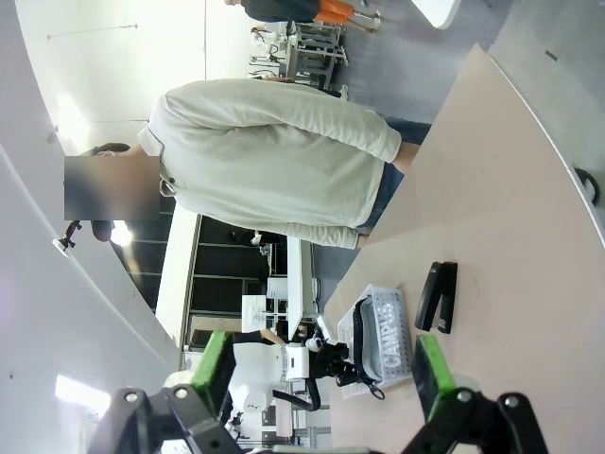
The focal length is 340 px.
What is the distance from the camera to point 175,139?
2.674 ft

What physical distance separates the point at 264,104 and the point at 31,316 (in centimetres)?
209.7

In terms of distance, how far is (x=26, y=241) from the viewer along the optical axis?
5.586 ft

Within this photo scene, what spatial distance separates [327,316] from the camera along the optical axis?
135.2cm

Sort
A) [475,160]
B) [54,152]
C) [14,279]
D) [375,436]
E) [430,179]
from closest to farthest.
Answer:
1. [475,160]
2. [430,179]
3. [375,436]
4. [14,279]
5. [54,152]

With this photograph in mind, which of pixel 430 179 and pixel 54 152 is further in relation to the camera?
pixel 54 152

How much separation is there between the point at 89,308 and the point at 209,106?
2475 millimetres

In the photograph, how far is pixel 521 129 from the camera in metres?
0.367

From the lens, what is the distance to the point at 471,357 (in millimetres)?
448

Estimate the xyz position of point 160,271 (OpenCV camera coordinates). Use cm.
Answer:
(-231.7, 61.7, 519.6)

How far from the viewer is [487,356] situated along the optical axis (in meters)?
0.413

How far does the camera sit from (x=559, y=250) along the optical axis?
30.5 cm

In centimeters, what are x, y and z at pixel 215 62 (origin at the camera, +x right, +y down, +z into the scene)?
(-117.7, -229.4, 408.2)

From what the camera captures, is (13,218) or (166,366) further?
(166,366)

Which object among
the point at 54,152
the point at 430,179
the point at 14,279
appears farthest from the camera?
the point at 54,152

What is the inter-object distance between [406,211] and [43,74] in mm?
5271

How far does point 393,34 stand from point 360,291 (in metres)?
2.718

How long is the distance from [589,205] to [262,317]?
13.681 feet

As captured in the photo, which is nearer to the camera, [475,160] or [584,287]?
[584,287]

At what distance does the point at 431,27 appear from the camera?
2040mm

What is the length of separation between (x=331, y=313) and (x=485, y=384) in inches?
35.62

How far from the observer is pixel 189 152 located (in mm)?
831

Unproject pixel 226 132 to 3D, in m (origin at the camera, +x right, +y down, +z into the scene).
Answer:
(-0.195, -0.258, 0.832)
